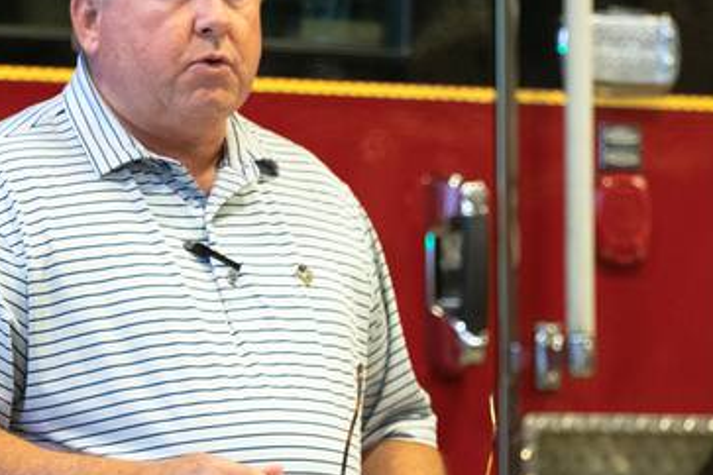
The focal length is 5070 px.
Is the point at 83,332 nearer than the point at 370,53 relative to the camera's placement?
Yes

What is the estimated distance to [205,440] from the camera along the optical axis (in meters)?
5.26

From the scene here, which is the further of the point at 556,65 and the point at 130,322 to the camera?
the point at 556,65

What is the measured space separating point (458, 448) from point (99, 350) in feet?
5.39

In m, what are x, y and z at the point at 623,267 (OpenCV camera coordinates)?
(0.37, 0.04, 7.07)

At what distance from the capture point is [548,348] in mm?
6875

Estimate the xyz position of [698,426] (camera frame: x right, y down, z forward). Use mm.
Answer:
(477, 264, 7079)

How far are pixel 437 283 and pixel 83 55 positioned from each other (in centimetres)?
126

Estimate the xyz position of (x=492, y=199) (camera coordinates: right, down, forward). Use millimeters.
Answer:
(184, -52, 6884)

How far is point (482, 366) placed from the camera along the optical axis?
687cm

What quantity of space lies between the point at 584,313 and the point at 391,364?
89 cm

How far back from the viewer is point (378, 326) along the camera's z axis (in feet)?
19.4

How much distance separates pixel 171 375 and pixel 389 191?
5.22ft

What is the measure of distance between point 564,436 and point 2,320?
1.85 metres

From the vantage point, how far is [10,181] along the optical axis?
17.5 feet

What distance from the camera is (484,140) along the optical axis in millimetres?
6917

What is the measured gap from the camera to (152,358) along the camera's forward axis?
5275 millimetres

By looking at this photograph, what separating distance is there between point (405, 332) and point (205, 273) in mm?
1412

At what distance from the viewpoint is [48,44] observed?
651 centimetres

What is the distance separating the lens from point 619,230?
7.04m

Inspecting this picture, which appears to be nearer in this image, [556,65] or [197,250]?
[197,250]
